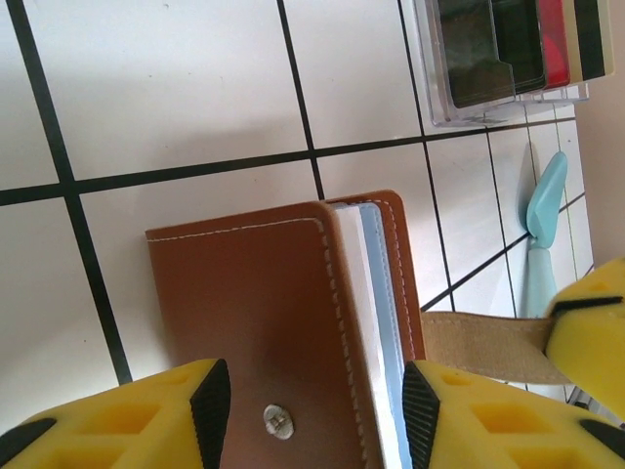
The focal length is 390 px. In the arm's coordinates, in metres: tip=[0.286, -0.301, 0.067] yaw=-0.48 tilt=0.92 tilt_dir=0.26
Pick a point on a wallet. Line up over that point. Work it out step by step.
Wallet: pixel (298, 293)
Going straight down, the gripper lands at: (316, 377)
Offset right in the image ≈ -0.008 m
Offset up in the image ≈ 0.020 m
Image right, in the arm's axes = (cos(yaw), sin(yaw)) = (cos(-0.48), sin(-0.48)) = (0.887, -0.462)
Image up, in the arm's axes = (-sin(yaw), cos(yaw)) = (0.462, 0.887)
Move = offset right × image right + offset up × image up = -0.008 × (0.887, -0.462) + 0.020 × (0.462, 0.887) = (0.002, 0.021) m
Target = tip + move = (0.286, -0.301) + (0.002, 0.021) = (0.288, -0.280) m
Distance to move = √(0.002² + 0.021²) = 0.021 m
Lined up before the move (within 0.02 m)? 0.021 ≥ 0.02, so no
